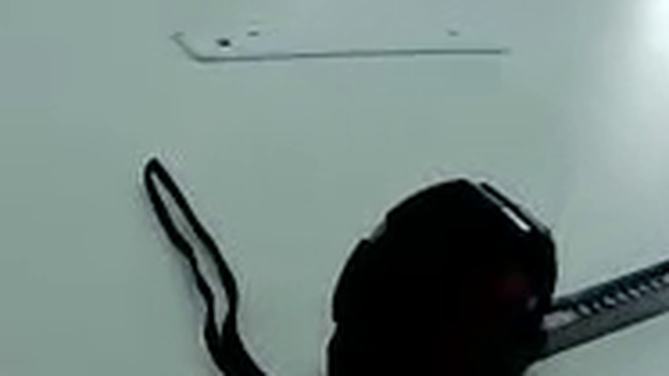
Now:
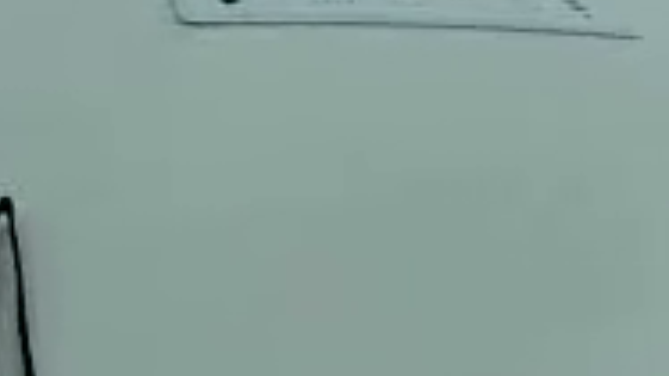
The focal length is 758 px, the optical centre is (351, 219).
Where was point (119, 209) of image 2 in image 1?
[219, 166]
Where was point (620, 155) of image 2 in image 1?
[507, 123]
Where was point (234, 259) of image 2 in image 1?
[301, 187]
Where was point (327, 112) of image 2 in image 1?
[319, 109]
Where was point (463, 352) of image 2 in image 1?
hidden
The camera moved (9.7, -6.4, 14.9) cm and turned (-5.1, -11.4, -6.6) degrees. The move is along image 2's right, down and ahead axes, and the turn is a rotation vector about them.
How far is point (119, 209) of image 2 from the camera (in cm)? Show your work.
In image 1: (219, 166)
Lens distortion: too large to triangulate
Estimated depth ≈ 25.8 cm
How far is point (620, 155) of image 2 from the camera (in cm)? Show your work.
In image 1: (507, 123)
Lens distortion: too large to triangulate
Estimated depth ≈ 34.5 cm
